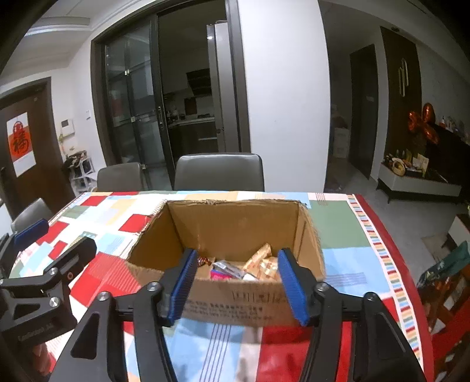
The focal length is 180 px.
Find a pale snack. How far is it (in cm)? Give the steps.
Location: (252, 267)
Edge pixels: (250, 273), (267, 243)
Apparent span = √((267 - 250)² + (273 - 243)²) = 34 px
Real span ≈ 6.2 cm
Distance from the camera = focal length · real span / apparent span = 180 · 6.2 / 34 = 32.8 cm
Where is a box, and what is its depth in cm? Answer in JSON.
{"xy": [231, 231], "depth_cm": 31.9}
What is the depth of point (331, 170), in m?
2.550
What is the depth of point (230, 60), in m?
1.085
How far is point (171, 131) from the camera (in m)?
3.079
